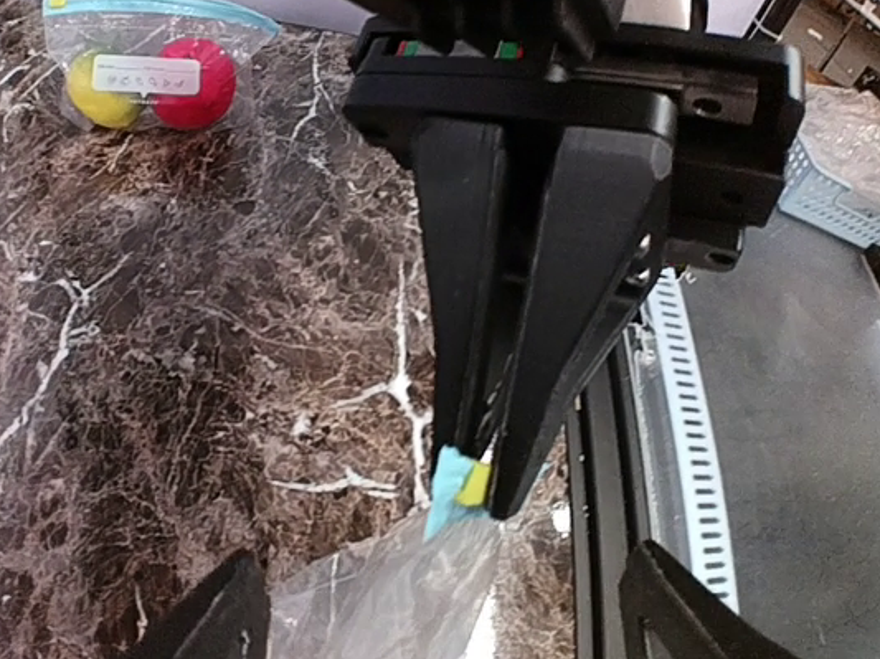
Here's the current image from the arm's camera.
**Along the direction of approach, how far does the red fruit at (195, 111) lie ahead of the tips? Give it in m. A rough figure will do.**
0.36 m

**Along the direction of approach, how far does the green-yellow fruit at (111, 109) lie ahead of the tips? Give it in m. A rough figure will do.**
0.34 m

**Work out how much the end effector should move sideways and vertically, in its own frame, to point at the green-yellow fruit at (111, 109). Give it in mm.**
256 mm to the left, 53 mm up

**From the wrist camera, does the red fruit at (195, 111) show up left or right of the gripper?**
left

